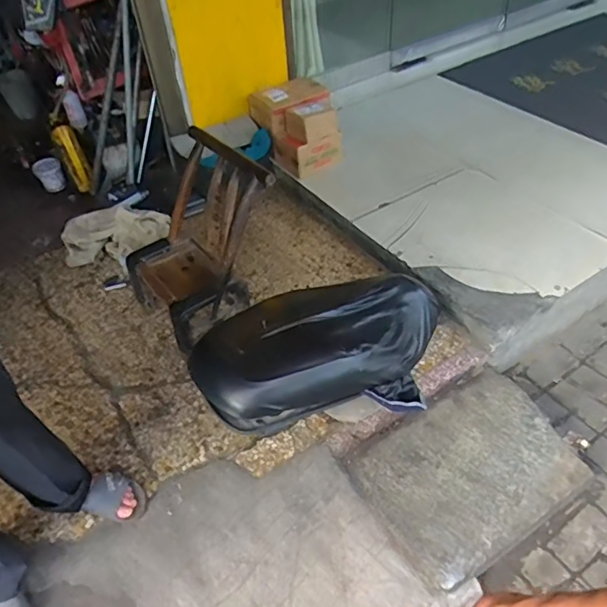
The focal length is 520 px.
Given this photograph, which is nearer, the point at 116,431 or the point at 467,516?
the point at 467,516

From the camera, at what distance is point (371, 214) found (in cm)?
204.7

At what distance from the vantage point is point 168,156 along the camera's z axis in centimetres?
252.0

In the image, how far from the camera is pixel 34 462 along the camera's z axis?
107.6 cm

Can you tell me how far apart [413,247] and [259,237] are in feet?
2.083

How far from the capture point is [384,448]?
1.491 metres

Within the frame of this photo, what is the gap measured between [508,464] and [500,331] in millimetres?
406

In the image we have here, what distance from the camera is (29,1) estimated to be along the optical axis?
1.888m

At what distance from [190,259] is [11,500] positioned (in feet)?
2.793

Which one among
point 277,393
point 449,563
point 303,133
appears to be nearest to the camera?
point 277,393

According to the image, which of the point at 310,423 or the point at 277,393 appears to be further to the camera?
the point at 310,423

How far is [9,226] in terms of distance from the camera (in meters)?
2.323

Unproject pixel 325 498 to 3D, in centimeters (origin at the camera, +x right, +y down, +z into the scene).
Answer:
(5.8, 51.6, 137.8)

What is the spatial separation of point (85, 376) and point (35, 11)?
1364mm

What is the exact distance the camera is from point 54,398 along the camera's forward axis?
161.5 cm

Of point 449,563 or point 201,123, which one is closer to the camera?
point 449,563

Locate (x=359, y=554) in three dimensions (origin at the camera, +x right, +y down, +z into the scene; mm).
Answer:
(140, 623, 1293)

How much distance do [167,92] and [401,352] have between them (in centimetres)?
162.2

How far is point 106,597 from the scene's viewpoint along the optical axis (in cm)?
120.5

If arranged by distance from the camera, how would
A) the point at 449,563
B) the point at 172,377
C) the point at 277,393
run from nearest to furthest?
the point at 277,393
the point at 449,563
the point at 172,377

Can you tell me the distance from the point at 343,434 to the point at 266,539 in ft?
1.152

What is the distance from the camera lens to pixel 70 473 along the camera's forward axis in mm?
1180

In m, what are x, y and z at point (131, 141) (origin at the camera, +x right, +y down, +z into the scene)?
(-0.816, -0.768, 2.469)
